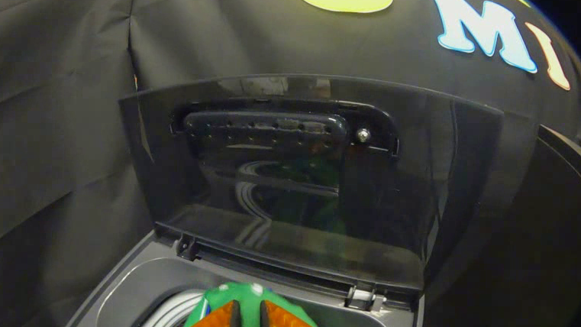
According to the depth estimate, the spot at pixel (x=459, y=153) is 0.164 m from the camera.
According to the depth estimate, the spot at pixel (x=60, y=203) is 0.459 m from the camera.
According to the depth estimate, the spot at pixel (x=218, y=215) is 0.267 m from the camera.
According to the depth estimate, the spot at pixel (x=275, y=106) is 0.194 m from the camera.
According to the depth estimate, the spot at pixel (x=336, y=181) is 0.210 m from the camera.
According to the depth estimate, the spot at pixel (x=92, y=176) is 0.536 m from the camera.
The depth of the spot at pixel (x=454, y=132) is 0.158 m.
